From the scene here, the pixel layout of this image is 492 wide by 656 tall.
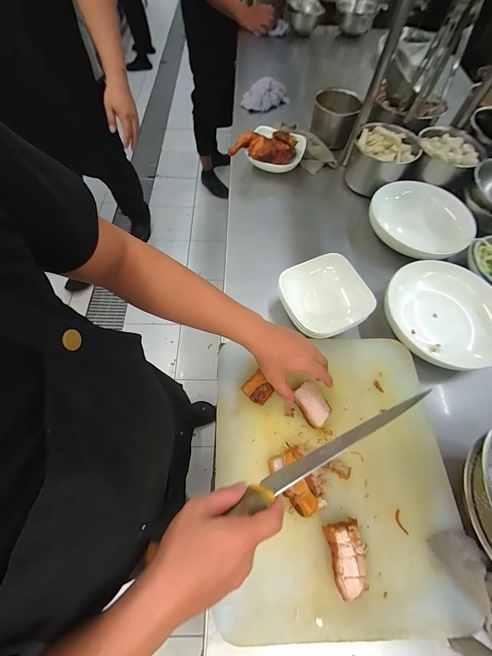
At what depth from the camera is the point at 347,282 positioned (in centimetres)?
51.5

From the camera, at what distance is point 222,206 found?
1.744m

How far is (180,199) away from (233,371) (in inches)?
63.93

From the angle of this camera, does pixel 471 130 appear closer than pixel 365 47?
Yes

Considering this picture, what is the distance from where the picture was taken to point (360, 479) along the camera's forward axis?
405 mm

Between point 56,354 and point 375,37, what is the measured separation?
5.956 ft

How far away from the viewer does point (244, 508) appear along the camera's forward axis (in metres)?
0.275

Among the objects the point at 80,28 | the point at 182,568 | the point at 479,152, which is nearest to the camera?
the point at 182,568

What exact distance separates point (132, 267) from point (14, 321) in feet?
0.599

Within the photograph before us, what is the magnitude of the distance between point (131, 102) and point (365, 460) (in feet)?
3.575

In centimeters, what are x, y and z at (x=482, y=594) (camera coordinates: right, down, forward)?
(29.7, 33.5, 34.7)

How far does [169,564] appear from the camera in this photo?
8.78 inches

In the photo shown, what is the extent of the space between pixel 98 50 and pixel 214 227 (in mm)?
948

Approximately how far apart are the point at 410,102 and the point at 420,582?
964 millimetres

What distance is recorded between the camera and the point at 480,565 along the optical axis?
1.179 ft

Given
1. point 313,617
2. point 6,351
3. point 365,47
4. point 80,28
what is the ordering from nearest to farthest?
point 6,351
point 313,617
point 80,28
point 365,47

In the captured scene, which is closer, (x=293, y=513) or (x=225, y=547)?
(x=225, y=547)

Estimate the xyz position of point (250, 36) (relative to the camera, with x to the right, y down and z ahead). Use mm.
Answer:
(17, -1189, 1126)

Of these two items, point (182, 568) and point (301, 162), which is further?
point (301, 162)

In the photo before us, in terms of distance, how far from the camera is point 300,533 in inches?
14.65

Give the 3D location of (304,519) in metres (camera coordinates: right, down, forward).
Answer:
(0.081, 0.264, 0.380)

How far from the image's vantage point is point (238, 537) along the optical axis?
241mm

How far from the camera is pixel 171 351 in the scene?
1.387 m
